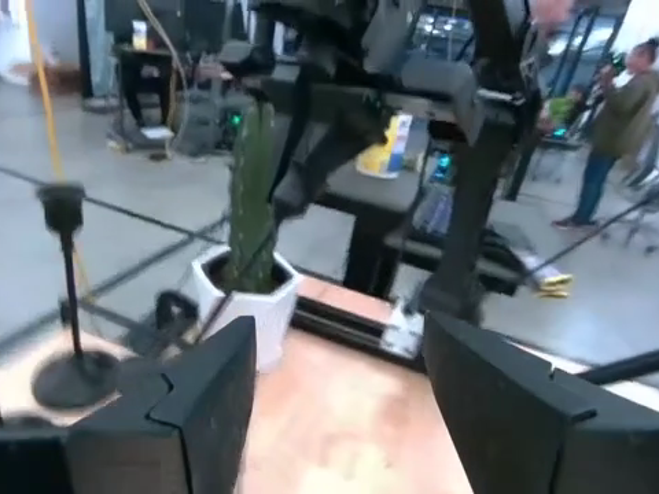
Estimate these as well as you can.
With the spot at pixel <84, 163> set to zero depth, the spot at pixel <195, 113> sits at 0.63 meters.
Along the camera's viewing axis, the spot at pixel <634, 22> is 4.21 meters out.
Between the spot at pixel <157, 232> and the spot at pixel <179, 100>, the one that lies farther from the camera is the spot at pixel <179, 100>.
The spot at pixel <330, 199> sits 1.02 meters from the camera.
